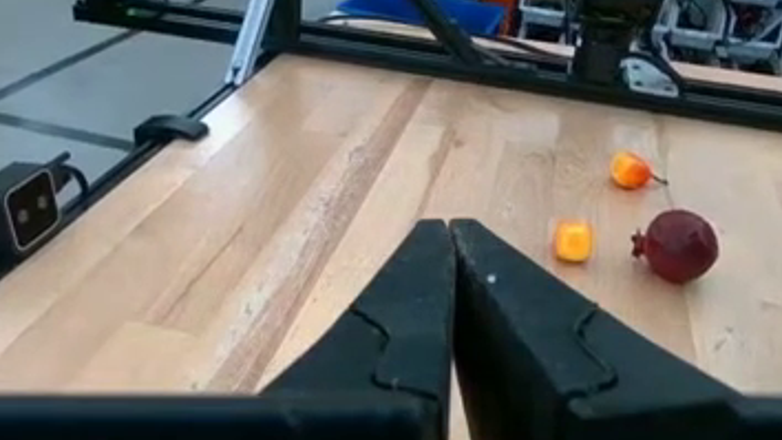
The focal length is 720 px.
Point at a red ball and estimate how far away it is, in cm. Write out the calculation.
Position in the image: (677, 244)
Edges: (657, 271), (699, 217)
Size in pixels = sqrt((699 - 657)^2 + (271 - 217)^2) = 68 px
Real size ≈ 4.6 cm
Distance from the camera = focal length * real size / size in pixels = 720 * 4.6 / 68 = 48.7 cm
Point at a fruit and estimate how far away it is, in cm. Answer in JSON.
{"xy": [632, 173], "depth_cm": 59.9}
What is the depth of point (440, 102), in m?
0.75
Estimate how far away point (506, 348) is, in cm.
7.3
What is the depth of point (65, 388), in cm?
37.1
